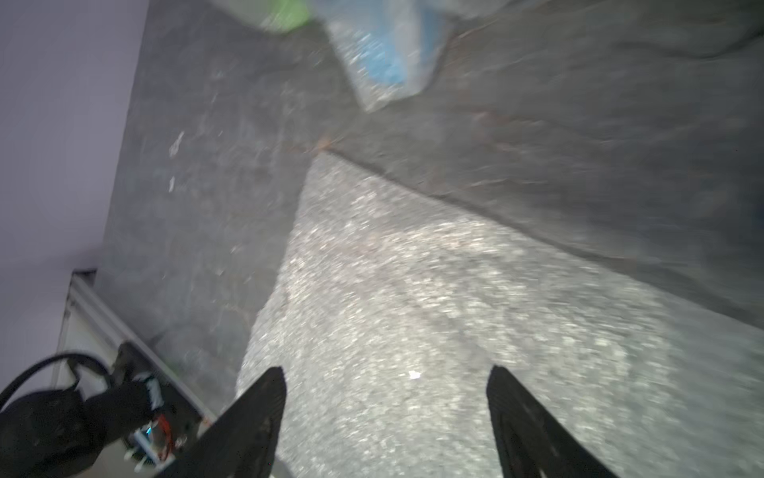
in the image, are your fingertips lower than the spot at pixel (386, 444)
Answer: No.
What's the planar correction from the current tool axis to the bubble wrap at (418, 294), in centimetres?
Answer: Shift 2.9 cm right and 6.7 cm down.
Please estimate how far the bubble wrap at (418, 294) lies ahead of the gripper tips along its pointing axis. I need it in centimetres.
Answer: 13.1 cm more.
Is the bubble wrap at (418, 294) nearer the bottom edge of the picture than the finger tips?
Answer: No.
